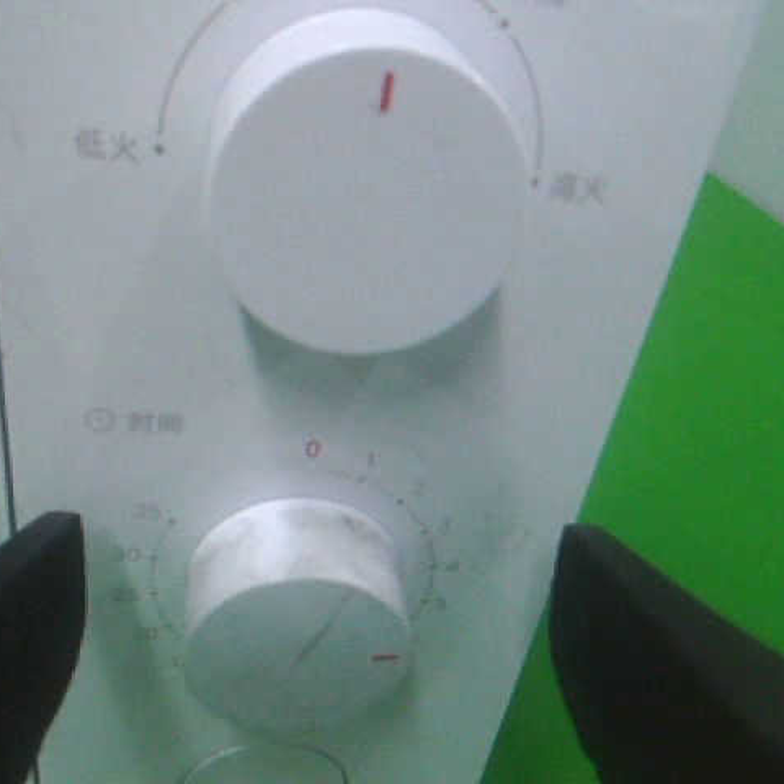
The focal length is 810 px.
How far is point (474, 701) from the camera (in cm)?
16.1
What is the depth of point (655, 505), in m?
0.339
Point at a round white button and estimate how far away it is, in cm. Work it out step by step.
Location: (366, 180)
Opposite edges: (209, 163), (524, 200)
Size in the image = sqrt((524 - 209)^2 + (200 - 163)^2) = 317 px
Physical size: about 3.5 cm
Depth = focal length * physical size / size in the image = 810 * 3.5 / 317 = 8.9 cm
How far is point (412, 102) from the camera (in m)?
0.087
